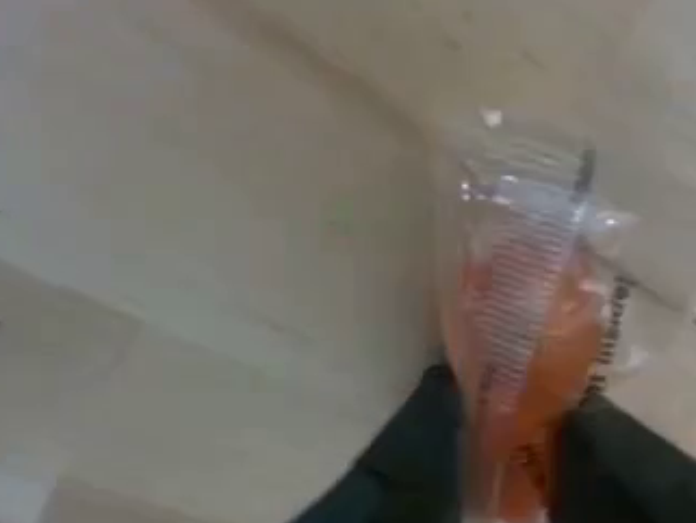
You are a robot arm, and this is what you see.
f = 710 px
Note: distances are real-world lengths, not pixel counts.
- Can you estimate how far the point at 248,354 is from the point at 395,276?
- Roughly 24 mm.
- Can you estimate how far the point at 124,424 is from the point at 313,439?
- Roughly 27 mm.
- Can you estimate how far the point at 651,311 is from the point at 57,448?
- Roughly 89 mm.
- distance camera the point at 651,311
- Roughly 99 mm.
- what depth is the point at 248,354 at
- Roughly 101 mm.
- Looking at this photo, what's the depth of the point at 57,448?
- Roughly 108 mm.
